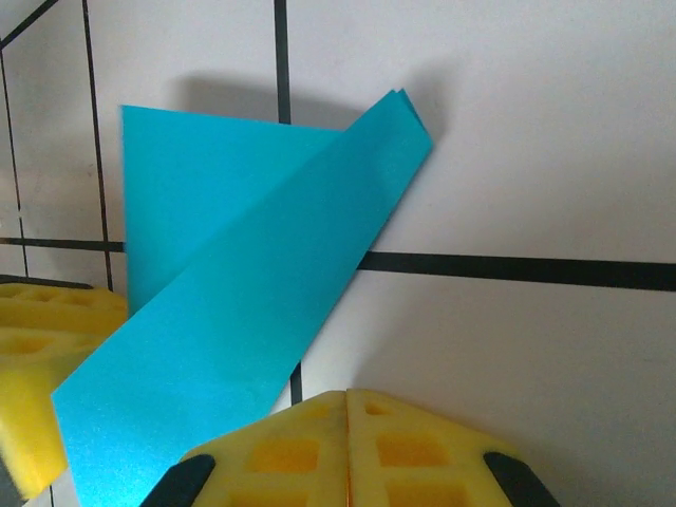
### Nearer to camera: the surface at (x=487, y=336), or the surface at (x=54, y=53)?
surface at (x=487, y=336)

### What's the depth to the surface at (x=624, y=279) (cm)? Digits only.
6.1

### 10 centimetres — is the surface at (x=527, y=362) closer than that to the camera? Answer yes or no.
yes

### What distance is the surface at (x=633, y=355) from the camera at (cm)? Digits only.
6.1

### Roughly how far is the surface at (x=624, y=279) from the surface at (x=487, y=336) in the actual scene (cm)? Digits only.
2.3

